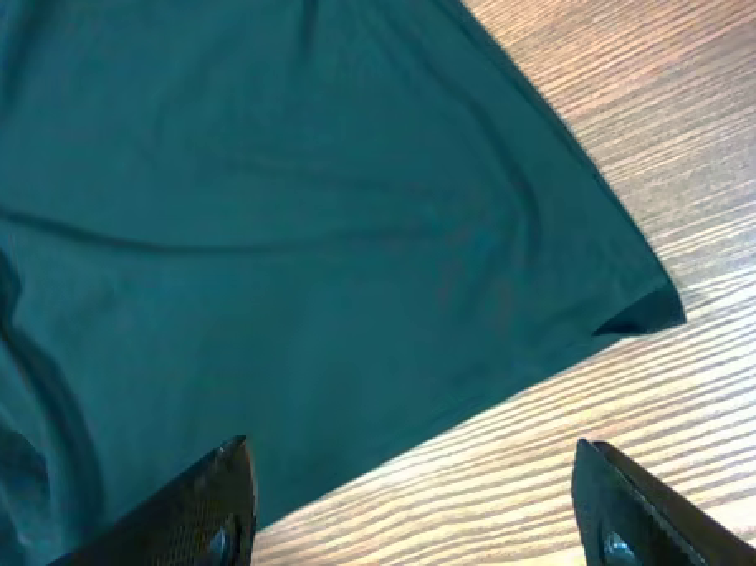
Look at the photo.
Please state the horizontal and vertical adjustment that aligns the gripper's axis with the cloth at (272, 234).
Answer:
10.0 centimeters to the left / 5.2 centimeters down
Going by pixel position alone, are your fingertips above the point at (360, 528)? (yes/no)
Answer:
Yes
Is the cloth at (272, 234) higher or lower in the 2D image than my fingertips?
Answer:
Higher
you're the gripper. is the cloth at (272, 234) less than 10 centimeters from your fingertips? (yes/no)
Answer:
No
